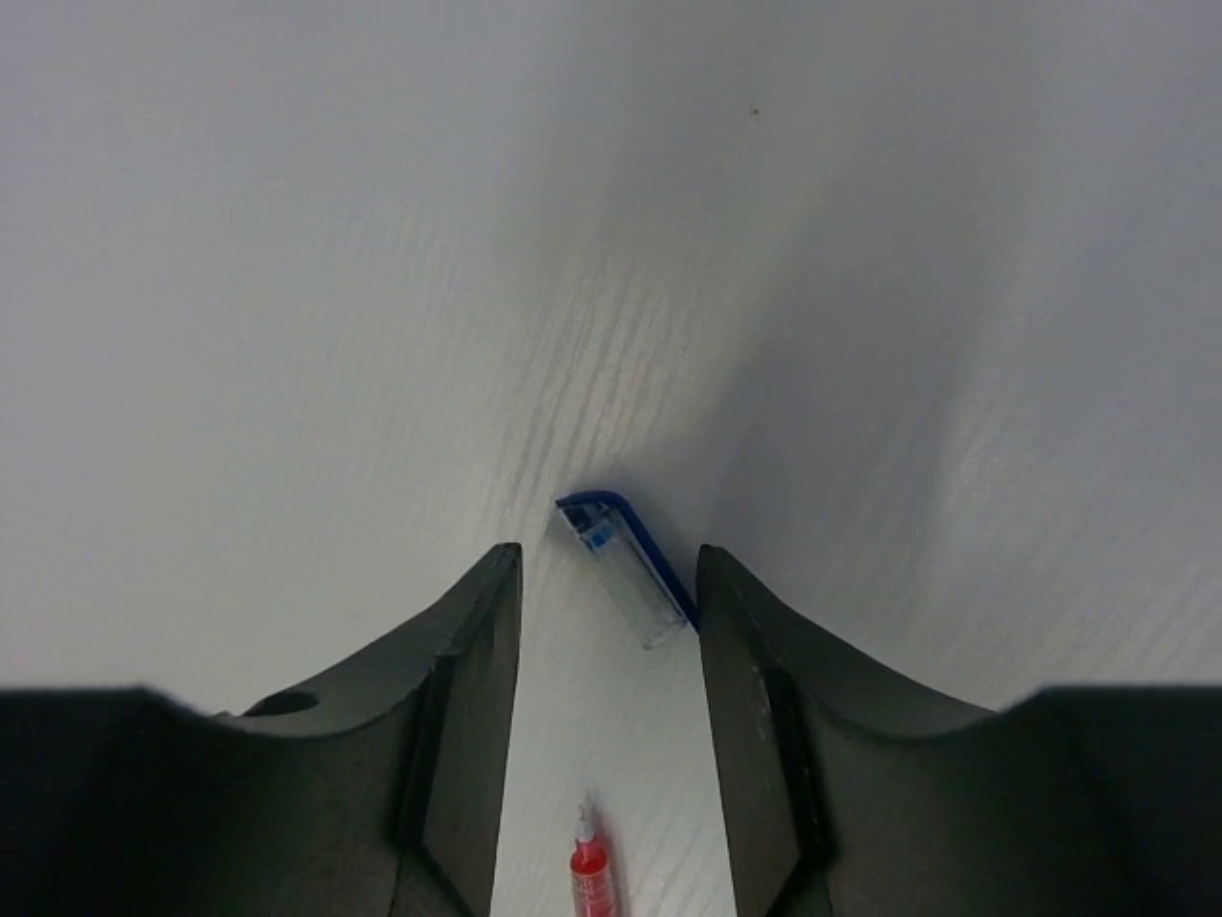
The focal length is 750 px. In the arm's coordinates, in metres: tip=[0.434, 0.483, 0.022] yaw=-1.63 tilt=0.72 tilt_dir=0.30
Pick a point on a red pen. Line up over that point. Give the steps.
Red pen: at (587, 864)
Spot straight below the gripper: (618, 554)
Gap right in the image ≈ -0.009 m
Gap up in the image ≈ -0.076 m
Image right, in the arm's axes = (cos(yaw), sin(yaw)) = (cos(-1.63), sin(-1.63)) = (-0.059, -0.998)
Image up, in the arm's axes = (-sin(yaw), cos(yaw)) = (0.998, -0.059)
Move = gap right × image right + gap up × image up = -0.009 × (-0.059, -0.998) + (-0.076) × (0.998, -0.059) = (-0.075, 0.013) m
New position = tip + move = (0.434, 0.483) + (-0.075, 0.013) = (0.359, 0.496) m
Distance to move = √((-0.075)² + 0.013²) = 0.076 m
Lined up before moving (within 0.02 m)? 0.076 ≥ 0.02, so no
